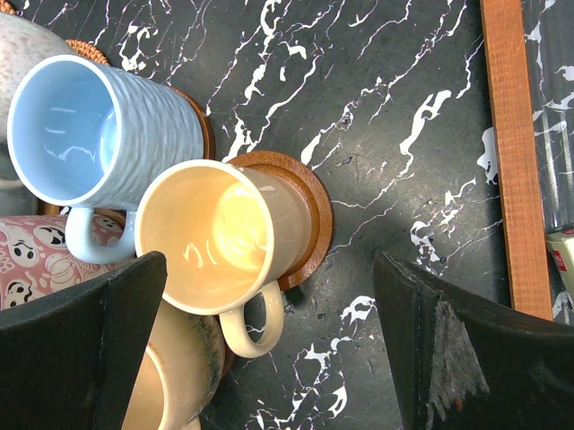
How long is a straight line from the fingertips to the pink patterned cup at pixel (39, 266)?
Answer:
15.8 cm, roughly.
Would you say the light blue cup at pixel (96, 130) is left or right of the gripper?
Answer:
The answer is left.
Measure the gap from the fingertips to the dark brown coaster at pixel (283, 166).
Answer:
It measures 12.8 cm.
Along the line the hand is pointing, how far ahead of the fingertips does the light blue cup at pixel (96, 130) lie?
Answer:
The light blue cup at pixel (96, 130) is 14.3 cm ahead.
